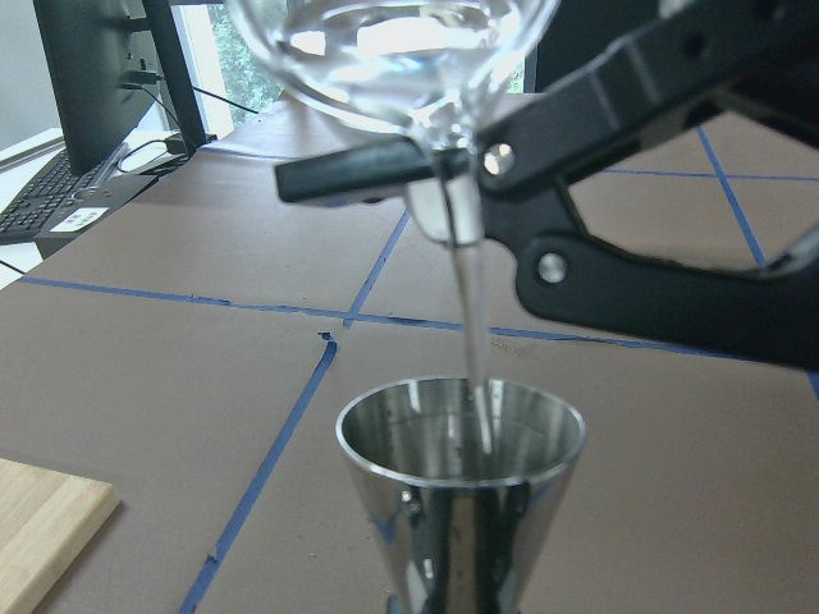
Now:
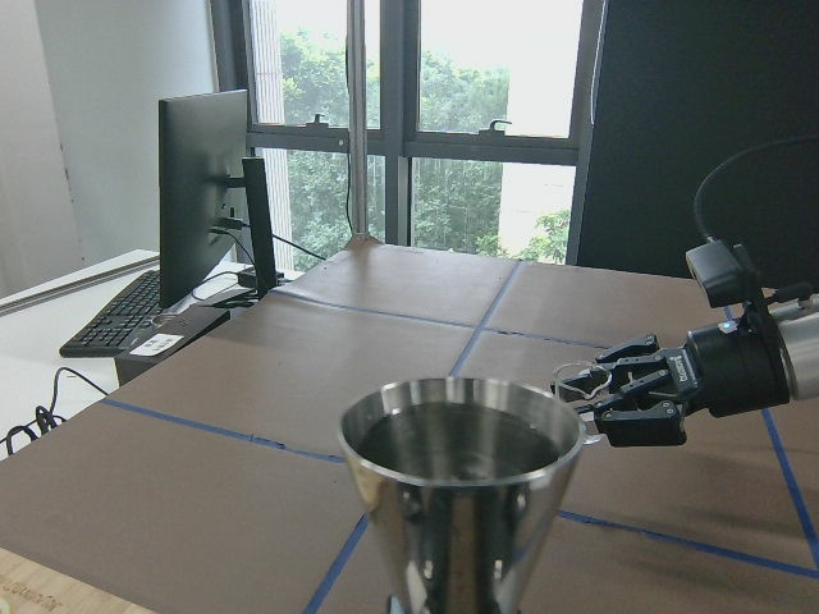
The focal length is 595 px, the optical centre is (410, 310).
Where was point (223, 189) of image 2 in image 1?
[125, 36]
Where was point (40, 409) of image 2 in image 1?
out of view
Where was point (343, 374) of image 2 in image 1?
[288, 224]
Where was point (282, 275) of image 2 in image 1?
[213, 135]
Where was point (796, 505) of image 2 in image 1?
hidden
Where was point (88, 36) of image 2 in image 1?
out of view
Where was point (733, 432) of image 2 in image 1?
[708, 238]
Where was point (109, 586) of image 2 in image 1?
[46, 462]
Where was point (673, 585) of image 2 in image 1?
[654, 389]
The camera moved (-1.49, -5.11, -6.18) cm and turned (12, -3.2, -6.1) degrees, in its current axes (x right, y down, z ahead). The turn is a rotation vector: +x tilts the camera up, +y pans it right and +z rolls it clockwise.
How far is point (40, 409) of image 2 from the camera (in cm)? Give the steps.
Match in image 1: out of view, so can't triangulate
Estimated depth ≈ 76.2 cm
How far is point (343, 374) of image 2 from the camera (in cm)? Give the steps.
Match in image 1: (288, 224)
Lens distortion: small
Corrected for the turn = (288, 224) rotated by (-12, 3.2, 6.1) degrees = (326, 339)
Disparity in y = 339 - 374 = -35 px
Pixels from centre = 339 - 310 = 29 px
Depth = (focal length * move down - pixels from centre * move ahead) / disparity = (595 * (-5.11) - 29 * (-6.18)) / (-35) = (-3040.45 - (-179.22)) / (-35) = -2861.23 / (-35) = 81.7 cm
